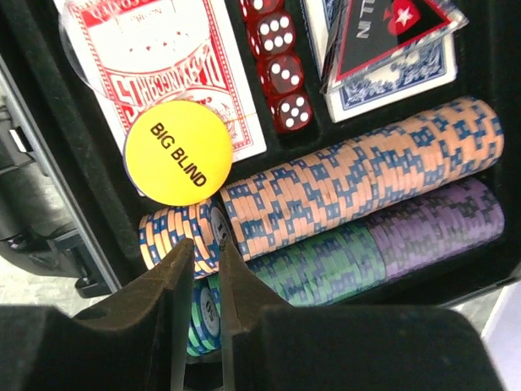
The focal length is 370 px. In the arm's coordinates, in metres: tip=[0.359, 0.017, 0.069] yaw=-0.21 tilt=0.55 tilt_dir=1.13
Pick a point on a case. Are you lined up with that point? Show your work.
Case: pixel (512, 46)
Spot straight below the gripper: (200, 226)
Error right in the picture ≈ 0.139 m
Error up in the picture ≈ 0.079 m
Picture right, in the arm's axes = (cos(yaw), sin(yaw)) = (cos(-0.21), sin(-0.21)) = (0.978, -0.208)
Picture up, in the arm's axes = (-sin(yaw), cos(yaw)) = (0.208, 0.978)
Move = error right × picture right + error up × picture up = 0.139 × (0.978, -0.208) + 0.079 × (0.208, 0.978) = (0.152, 0.048) m
Target = tip + move = (0.359, 0.017) + (0.152, 0.048) = (0.511, 0.065) m
Distance to move = √(0.152² + 0.048²) = 0.159 m
Lined up (within 0.02 m)? 0.159 ≥ 0.02, so no
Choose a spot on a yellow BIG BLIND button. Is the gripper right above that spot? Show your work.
Yellow BIG BLIND button: pixel (179, 143)
Spot straight below the gripper: (200, 226)
Error right in the picture ≈ -0.008 m
Error up in the picture ≈ 0.037 m
Picture right, in the arm's axes = (cos(yaw), sin(yaw)) = (cos(-0.21), sin(-0.21)) = (0.978, -0.208)
Picture up, in the arm's axes = (-sin(yaw), cos(yaw)) = (0.208, 0.978)
Move = error right × picture right + error up × picture up = -0.008 × (0.978, -0.208) + 0.037 × (0.208, 0.978) = (0.000, 0.038) m
Target = tip + move = (0.359, 0.017) + (0.000, 0.038) = (0.359, 0.055) m
Distance to move = √(0.000² + 0.038²) = 0.038 m
Lined up (within 0.02 m)? 0.038 ≥ 0.02, so no
